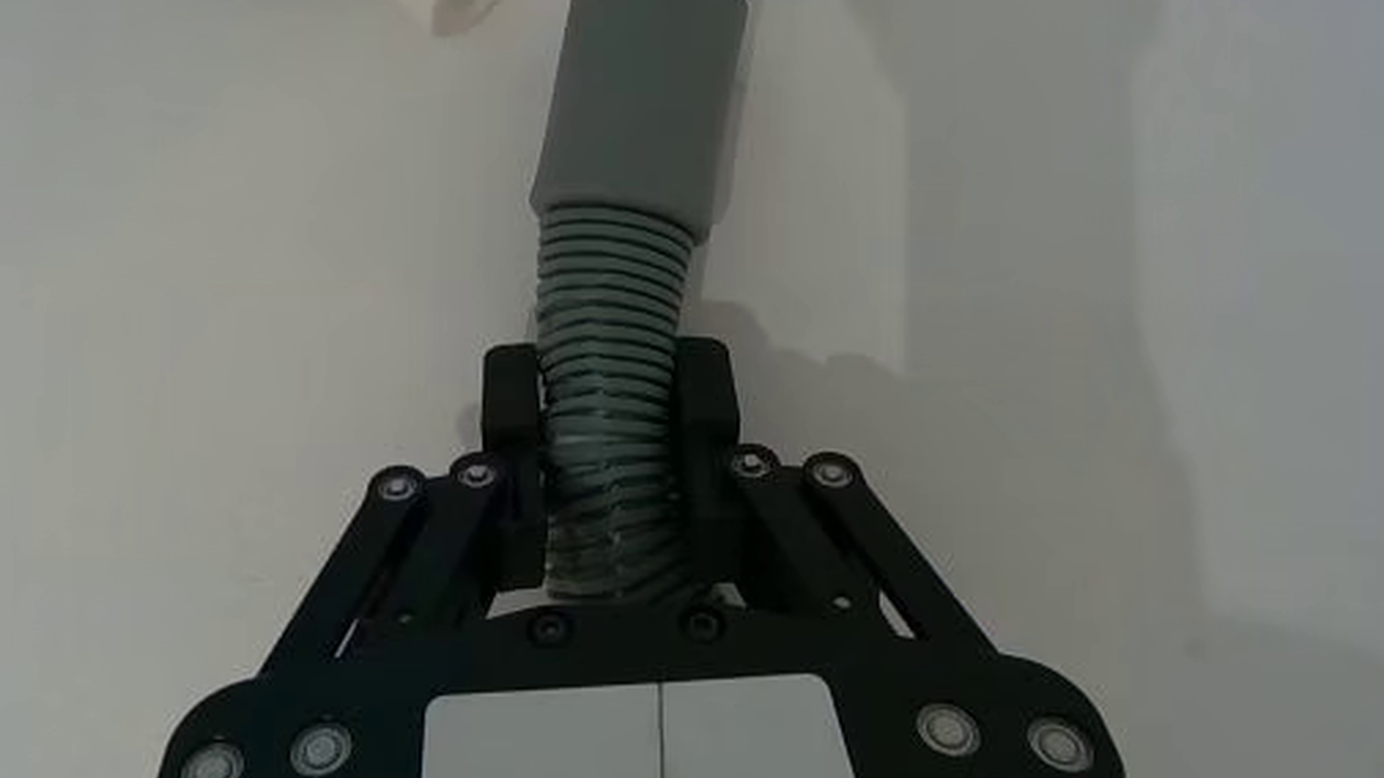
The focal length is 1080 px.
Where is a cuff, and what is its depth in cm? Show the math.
Location: (639, 78)
Endpoints: (558, 73), (736, 108)
Apparent size = √((736 − 558)² + (108 − 73)²) = 181 px
Actual size ≈ 2.9 cm
Distance from the camera = focal length × actual size / apparent size = 1080 × 2.9 / 181 = 17.3 cm
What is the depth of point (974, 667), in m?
0.111
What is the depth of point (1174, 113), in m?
0.160
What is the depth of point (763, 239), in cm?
17.0
